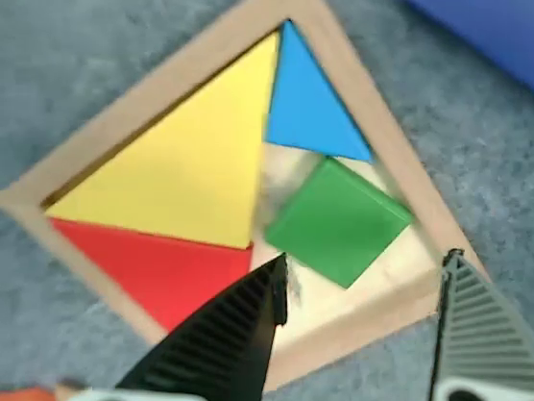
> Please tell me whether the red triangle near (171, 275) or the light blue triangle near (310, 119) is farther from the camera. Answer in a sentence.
In this photo, of the red triangle near (171, 275) and the light blue triangle near (310, 119), the more distant one is the red triangle.
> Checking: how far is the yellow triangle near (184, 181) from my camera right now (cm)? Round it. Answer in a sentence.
From the lens, the yellow triangle near (184, 181) is about 14 cm away.
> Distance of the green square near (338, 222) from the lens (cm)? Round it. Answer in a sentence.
In camera coordinates, the green square near (338, 222) has a depth of 14 cm.
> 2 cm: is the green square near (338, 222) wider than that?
yep
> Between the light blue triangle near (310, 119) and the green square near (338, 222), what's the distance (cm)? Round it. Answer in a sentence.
The actual distance between the light blue triangle near (310, 119) and the green square near (338, 222) is close to 3 cm.
